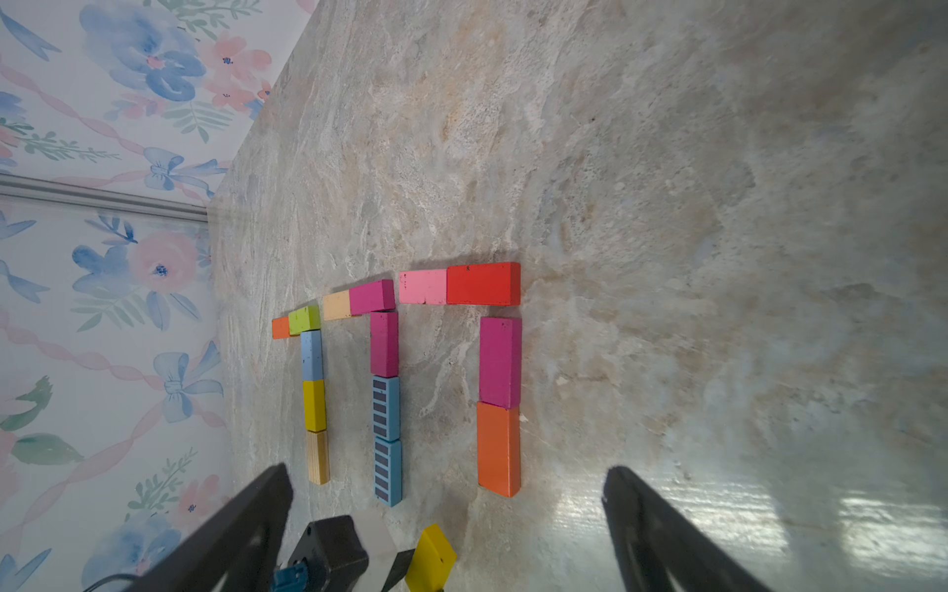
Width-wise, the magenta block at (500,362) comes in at 32 mm.
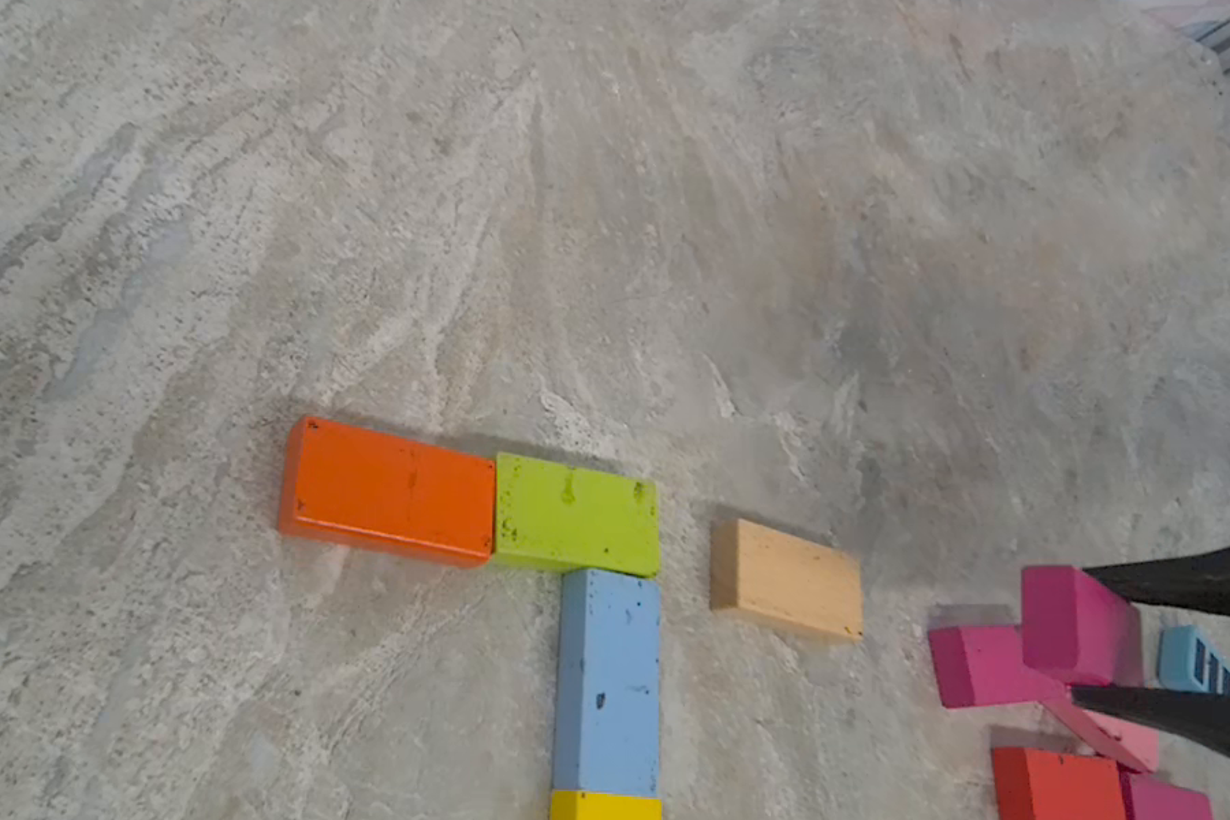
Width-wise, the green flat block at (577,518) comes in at 30 mm.
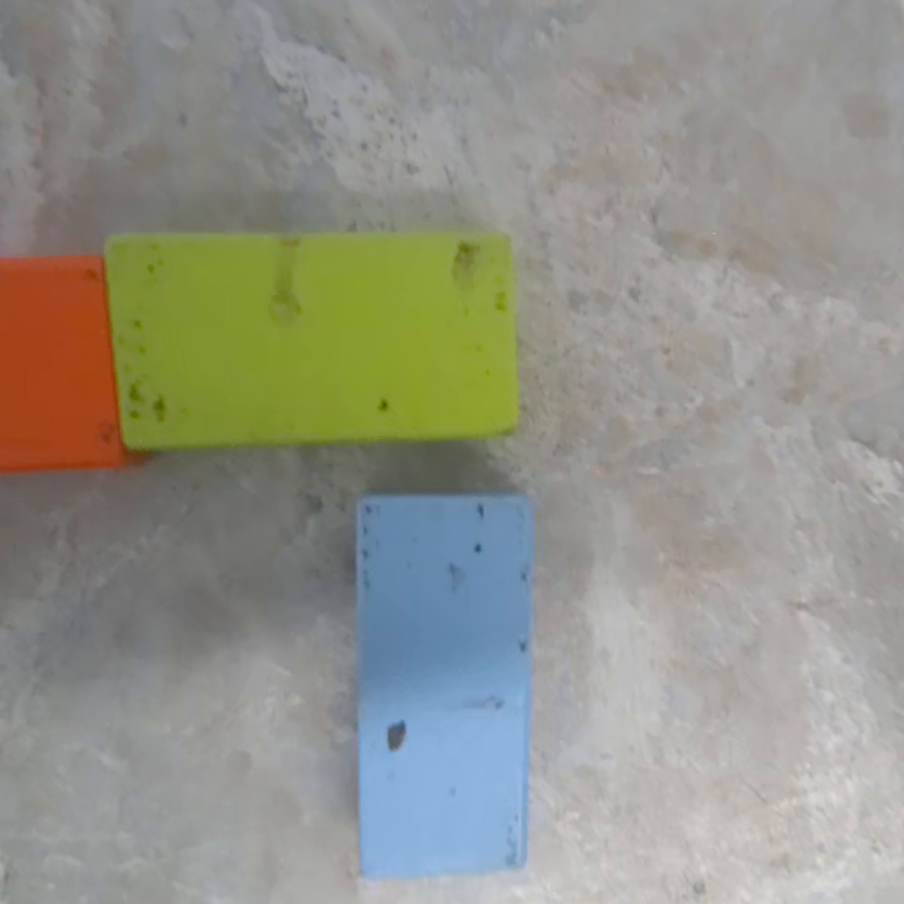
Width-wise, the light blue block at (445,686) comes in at 28 mm.
